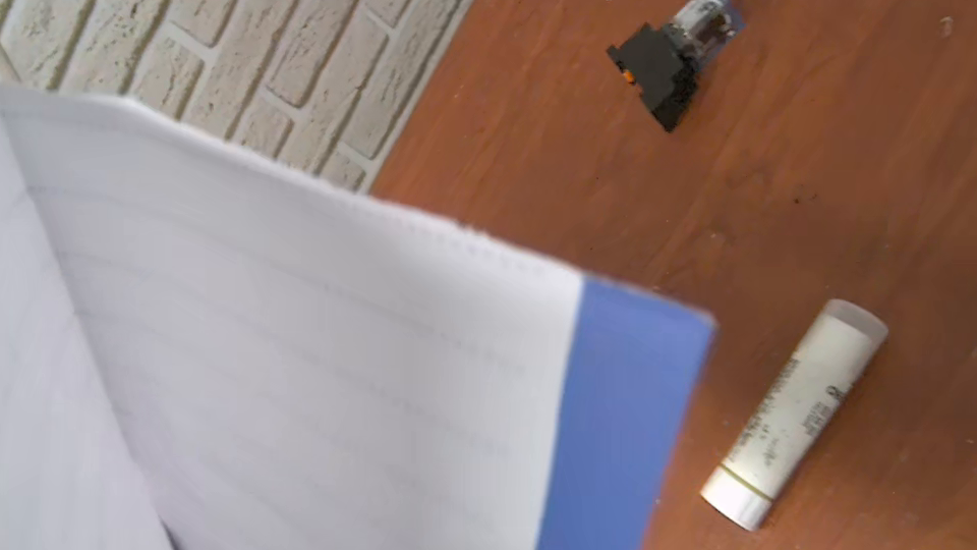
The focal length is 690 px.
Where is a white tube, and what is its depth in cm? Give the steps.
Pixel: (847, 332)
Endpoints: (725, 514), (863, 310)
Span in the image = √((863 - 725)² + (514 - 310)²) = 246 px
True span ≈ 9.7 cm
Distance from the camera = focal length · true span / span in the image = 690 · 9.7 / 246 = 27.2 cm
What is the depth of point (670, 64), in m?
0.398
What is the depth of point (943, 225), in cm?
29.0
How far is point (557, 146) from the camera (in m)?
0.480
